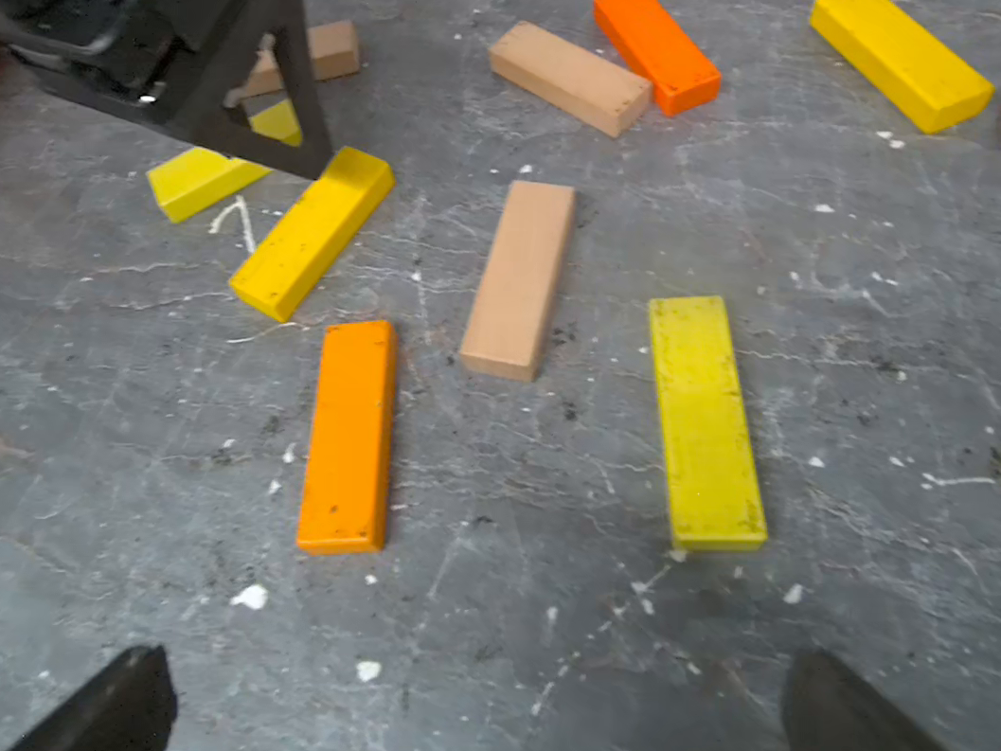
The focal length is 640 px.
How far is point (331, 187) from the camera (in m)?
0.314
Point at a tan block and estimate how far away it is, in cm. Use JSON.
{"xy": [510, 316], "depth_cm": 26.2}
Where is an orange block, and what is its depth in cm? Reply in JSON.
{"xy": [662, 56], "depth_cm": 33.0}
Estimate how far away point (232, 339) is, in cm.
29.5
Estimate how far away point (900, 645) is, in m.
0.199
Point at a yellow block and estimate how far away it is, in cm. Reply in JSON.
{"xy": [895, 51], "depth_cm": 30.6}
